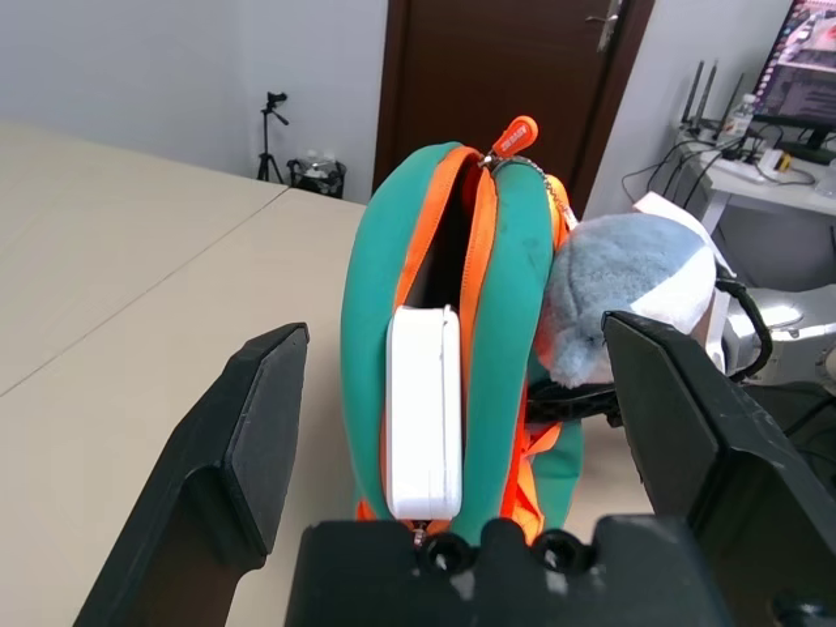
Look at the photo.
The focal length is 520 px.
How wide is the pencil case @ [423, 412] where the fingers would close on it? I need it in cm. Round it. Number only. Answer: 3
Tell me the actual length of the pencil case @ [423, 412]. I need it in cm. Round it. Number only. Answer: 8
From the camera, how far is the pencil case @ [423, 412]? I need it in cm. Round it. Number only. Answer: 20
